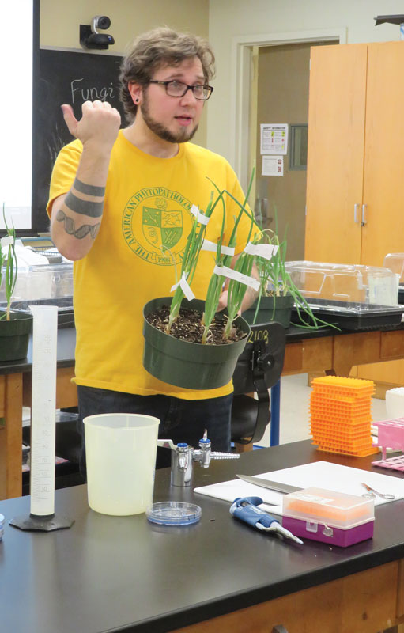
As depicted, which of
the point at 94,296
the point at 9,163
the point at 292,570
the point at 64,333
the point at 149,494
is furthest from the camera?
the point at 9,163

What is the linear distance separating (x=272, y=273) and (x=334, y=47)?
282cm

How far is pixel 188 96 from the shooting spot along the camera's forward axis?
1859 millimetres

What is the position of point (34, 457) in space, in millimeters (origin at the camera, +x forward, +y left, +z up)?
(1184, 226, -191)

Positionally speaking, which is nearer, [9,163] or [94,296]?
[94,296]

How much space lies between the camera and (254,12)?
615 centimetres

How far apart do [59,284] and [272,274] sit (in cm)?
74

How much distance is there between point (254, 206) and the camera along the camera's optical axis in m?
6.85

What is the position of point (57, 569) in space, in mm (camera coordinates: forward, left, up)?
(1082, 179, -312)

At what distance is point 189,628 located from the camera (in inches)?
39.7

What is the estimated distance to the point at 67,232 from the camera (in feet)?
5.55

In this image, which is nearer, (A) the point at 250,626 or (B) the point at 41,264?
(A) the point at 250,626

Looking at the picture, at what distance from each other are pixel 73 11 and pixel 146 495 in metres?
4.68

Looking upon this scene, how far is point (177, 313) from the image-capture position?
63.0 inches

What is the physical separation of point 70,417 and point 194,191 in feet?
4.47

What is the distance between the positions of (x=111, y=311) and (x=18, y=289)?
46.6 inches

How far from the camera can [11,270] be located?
2309 mm

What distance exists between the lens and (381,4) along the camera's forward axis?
5480 mm

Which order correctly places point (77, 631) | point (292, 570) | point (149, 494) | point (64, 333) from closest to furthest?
1. point (77, 631)
2. point (292, 570)
3. point (149, 494)
4. point (64, 333)

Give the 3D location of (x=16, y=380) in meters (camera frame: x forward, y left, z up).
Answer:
(2.38, 0.51, -0.18)

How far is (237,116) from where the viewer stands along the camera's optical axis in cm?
629

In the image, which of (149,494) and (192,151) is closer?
(149,494)

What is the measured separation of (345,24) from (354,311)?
321cm
